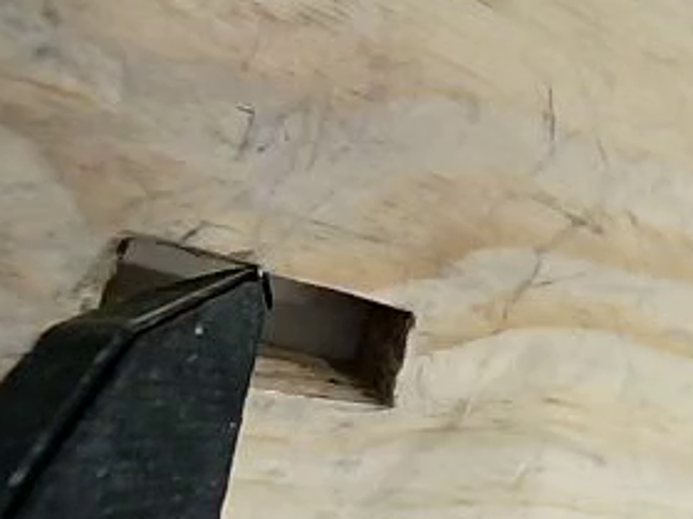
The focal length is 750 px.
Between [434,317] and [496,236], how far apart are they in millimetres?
15

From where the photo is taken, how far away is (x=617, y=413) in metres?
0.111

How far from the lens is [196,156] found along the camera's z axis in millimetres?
96

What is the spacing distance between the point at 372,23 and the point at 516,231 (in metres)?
0.035

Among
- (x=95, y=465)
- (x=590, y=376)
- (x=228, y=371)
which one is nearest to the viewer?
(x=95, y=465)

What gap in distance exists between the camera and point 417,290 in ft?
0.341

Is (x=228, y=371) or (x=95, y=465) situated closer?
(x=95, y=465)

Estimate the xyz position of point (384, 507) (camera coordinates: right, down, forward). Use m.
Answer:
(0.005, 0.033, 0.103)

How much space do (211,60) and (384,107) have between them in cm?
2.2

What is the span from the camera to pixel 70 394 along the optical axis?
0.067 m

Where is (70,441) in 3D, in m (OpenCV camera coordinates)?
(-0.021, 0.014, 0.064)

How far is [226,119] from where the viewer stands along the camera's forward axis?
0.097 m

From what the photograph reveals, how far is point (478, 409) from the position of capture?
0.347 feet

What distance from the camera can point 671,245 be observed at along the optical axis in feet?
0.377

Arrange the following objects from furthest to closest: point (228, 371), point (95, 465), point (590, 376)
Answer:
point (590, 376), point (228, 371), point (95, 465)

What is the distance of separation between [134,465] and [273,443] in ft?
0.095

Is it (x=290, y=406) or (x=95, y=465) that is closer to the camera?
(x=95, y=465)

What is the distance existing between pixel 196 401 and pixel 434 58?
2.16 inches

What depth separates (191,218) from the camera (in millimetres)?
97

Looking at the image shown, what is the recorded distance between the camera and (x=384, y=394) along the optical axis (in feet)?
0.342

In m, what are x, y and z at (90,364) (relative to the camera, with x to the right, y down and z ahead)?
(-0.021, 0.009, 0.070)

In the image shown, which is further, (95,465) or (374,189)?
(374,189)

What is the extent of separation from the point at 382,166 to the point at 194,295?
32 mm
